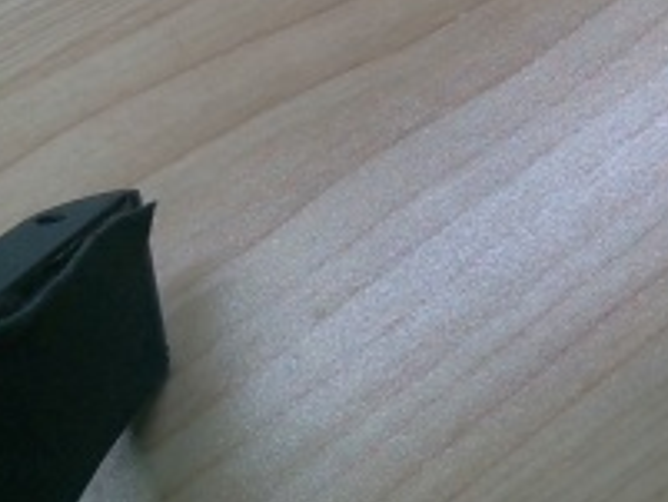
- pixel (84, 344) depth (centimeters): 7.5
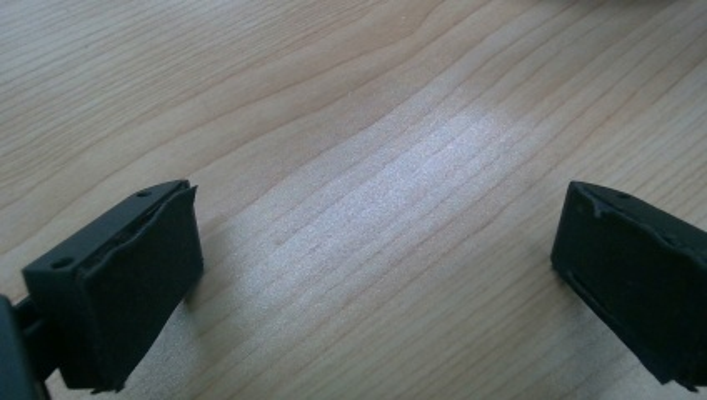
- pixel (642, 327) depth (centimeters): 6.2
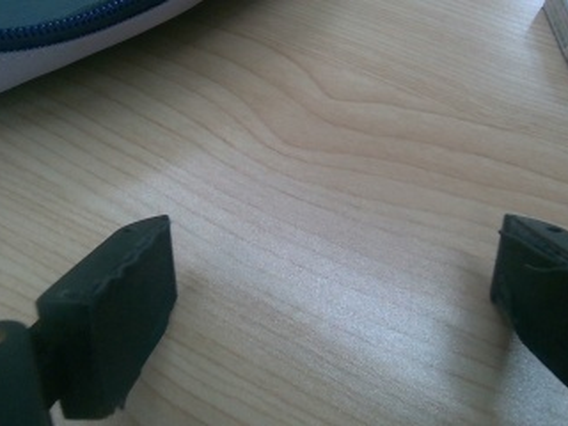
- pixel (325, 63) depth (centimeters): 14.1
